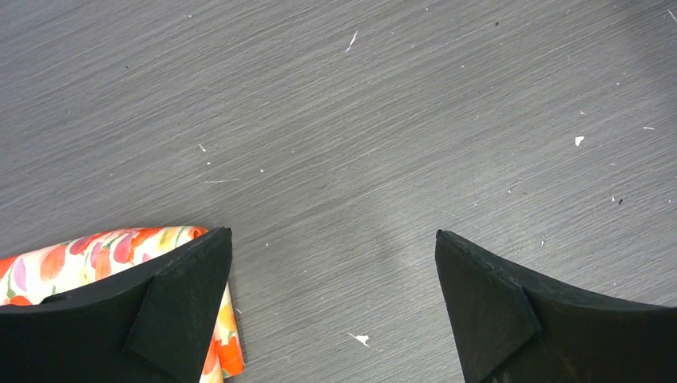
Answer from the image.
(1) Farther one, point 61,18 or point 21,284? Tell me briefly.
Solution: Of the two, point 61,18 and point 21,284, the farther is point 61,18.
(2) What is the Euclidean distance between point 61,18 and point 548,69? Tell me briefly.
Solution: The estimated distance from point 548,69 to point 61,18 is 51.5 cm.
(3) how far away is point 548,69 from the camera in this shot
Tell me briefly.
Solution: In camera coordinates, point 548,69 has a depth of 33.4 cm.
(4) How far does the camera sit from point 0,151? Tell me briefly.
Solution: Point 0,151 has a depth from the camera of 36.3 cm.
